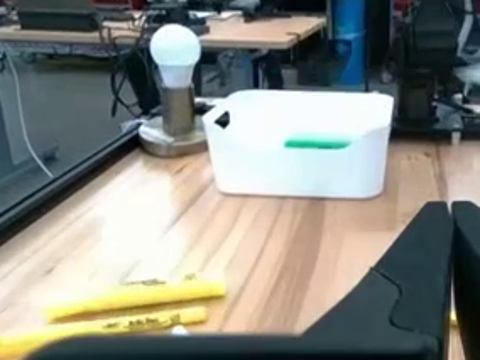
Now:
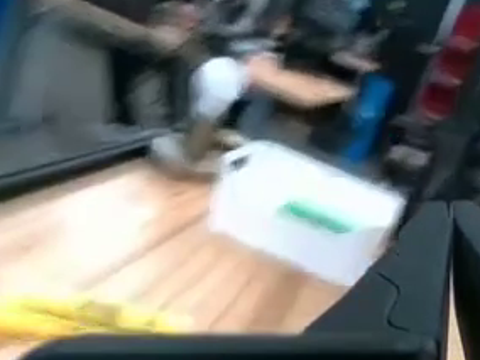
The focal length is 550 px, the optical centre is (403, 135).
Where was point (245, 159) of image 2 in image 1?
[228, 113]
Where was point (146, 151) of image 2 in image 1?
[136, 142]
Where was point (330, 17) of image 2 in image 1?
out of view
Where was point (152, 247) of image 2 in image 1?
[171, 226]
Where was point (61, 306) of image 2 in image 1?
[99, 308]
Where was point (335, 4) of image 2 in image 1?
out of view
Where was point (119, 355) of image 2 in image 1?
on the gripper
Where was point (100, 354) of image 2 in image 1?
on the gripper
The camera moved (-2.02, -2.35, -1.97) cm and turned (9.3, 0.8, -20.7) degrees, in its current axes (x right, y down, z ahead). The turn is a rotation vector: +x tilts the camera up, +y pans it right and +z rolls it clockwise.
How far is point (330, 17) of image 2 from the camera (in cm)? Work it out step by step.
Match in image 1: out of view, so can't triangulate
Depth ≈ 412.1 cm
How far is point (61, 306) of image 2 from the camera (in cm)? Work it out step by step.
Match in image 1: (99, 308)
Lens distortion: small
Corrected for the turn = (99, 308) rotated by (-9.3, -0.8, 20.7) degrees = (13, 281)
Parallax in x = 13 − 61 = -48 px
Pixels from centre = 13 − 403 = -390 px
Depth = (focal length × move right − pixels from centre × move ahead) / parallax = (550 × (-2.02) − (-390) × (-1.97)) / (-48) = (-1111 − 768.3) / (-48) = -1879.3 / (-48) = 39.2 cm
